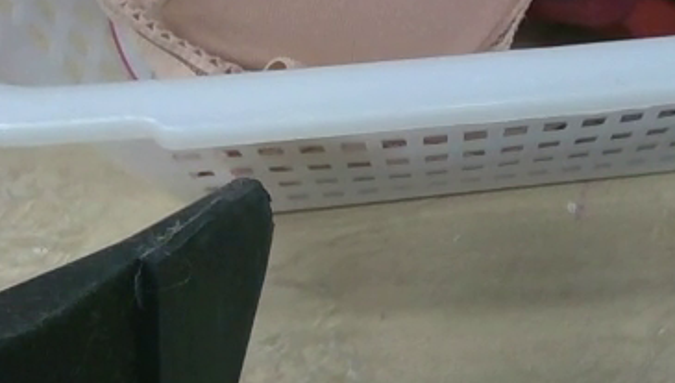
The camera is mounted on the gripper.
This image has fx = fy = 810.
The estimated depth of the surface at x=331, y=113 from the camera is 163 millimeters.
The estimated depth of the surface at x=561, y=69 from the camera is 159 millimeters.
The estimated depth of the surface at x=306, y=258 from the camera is 264 millimeters.
